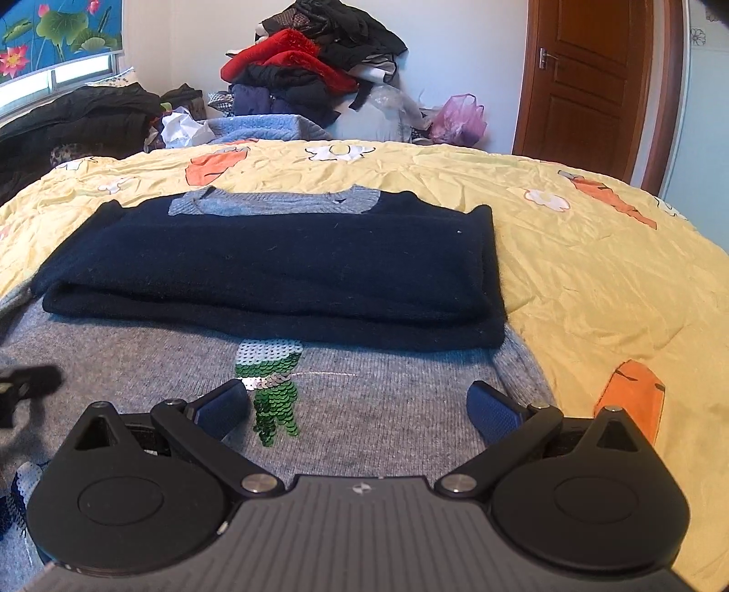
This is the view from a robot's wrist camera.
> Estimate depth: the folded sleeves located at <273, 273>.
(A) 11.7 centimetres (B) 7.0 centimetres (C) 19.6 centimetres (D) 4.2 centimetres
(C)
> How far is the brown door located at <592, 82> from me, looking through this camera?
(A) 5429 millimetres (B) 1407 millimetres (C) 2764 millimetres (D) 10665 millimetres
(B)
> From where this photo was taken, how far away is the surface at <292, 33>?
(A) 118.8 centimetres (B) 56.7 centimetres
(A)
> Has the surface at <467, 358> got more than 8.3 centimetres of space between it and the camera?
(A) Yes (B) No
(A)
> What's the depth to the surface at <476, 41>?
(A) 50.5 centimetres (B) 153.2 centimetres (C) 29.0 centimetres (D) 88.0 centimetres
(B)
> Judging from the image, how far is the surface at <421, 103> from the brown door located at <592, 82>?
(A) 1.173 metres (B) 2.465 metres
(A)
